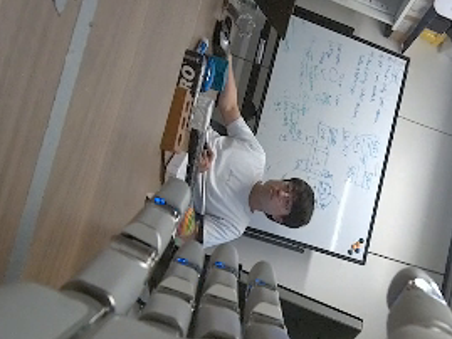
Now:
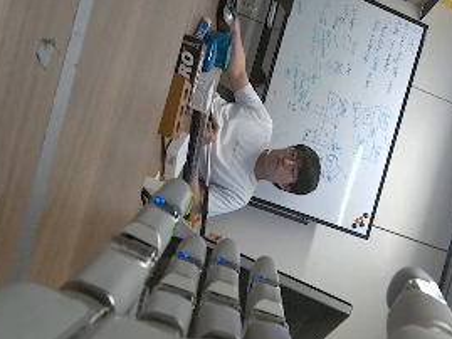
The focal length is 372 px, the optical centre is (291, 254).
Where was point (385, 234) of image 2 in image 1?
[380, 259]
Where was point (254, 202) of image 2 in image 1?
[249, 232]
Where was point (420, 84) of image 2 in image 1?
[406, 114]
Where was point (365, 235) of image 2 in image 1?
[361, 261]
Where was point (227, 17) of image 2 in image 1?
[223, 42]
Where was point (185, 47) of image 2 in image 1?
[186, 62]
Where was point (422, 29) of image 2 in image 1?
[405, 62]
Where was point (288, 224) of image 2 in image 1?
[284, 252]
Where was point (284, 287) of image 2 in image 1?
[286, 300]
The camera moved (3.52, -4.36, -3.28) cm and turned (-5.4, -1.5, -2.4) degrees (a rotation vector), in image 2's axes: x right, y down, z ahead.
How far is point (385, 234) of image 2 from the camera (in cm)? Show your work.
Match in image 1: (380, 259)
Lens distortion: small
Corrected for the turn = (380, 259) rotated by (5.4, 1.5, 2.4) degrees = (391, 228)
Parallax in x = 391 - 385 = 6 px, too small to triangulate
Depth: about 241.6 cm
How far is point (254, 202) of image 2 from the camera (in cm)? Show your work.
Match in image 1: (249, 232)
Lens distortion: small
Corrected for the turn = (249, 232) rotated by (5.4, 1.5, 2.4) degrees = (260, 195)
Parallax in y = 195 - 202 = -7 px, too small to triangulate
Depth: about 204.5 cm
